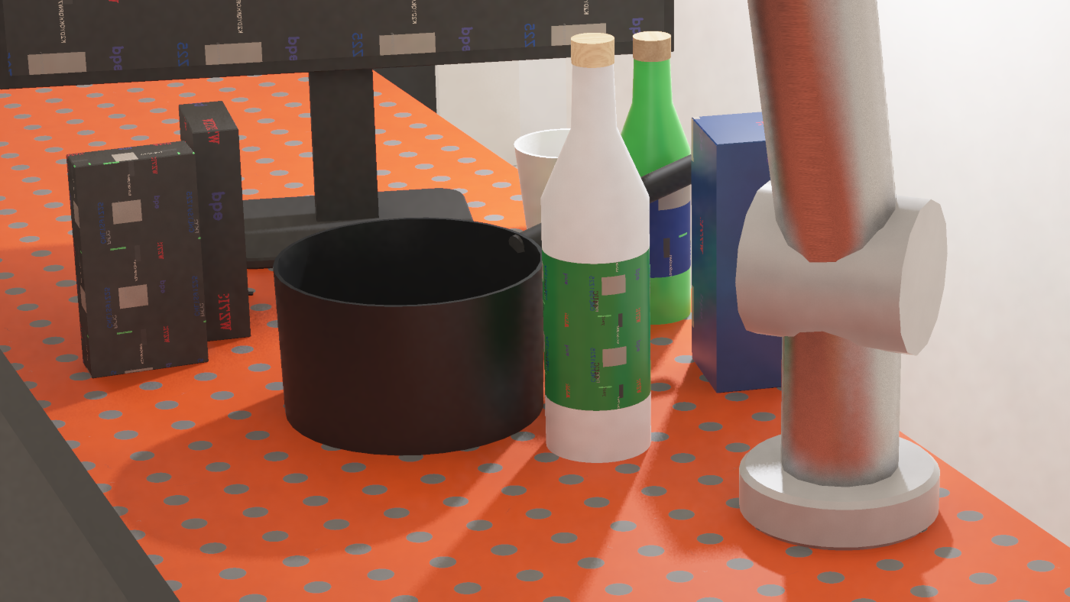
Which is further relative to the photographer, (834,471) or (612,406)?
(612,406)

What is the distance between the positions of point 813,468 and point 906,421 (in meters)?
0.862

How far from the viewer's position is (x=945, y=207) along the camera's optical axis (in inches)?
101.82

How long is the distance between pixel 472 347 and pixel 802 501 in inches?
11.27

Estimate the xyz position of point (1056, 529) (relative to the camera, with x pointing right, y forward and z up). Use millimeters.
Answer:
(461, 2492, -202)

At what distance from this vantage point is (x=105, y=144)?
9.114 feet

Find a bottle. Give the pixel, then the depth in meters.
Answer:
(596, 276), 1.958 meters

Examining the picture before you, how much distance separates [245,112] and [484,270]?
771mm

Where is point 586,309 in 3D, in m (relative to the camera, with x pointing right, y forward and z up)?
(0.036, 1.967, -0.006)

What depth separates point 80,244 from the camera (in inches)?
84.48

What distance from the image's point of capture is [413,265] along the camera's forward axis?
2180 millimetres

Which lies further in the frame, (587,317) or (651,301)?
(651,301)

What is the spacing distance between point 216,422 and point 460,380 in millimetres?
203

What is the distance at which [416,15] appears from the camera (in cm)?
244.1

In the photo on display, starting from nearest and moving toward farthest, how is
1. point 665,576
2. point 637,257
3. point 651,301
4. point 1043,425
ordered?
1. point 665,576
2. point 637,257
3. point 651,301
4. point 1043,425

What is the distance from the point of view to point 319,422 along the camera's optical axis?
2.044 metres

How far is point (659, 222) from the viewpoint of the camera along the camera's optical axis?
223.8cm

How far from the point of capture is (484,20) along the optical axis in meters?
2.450
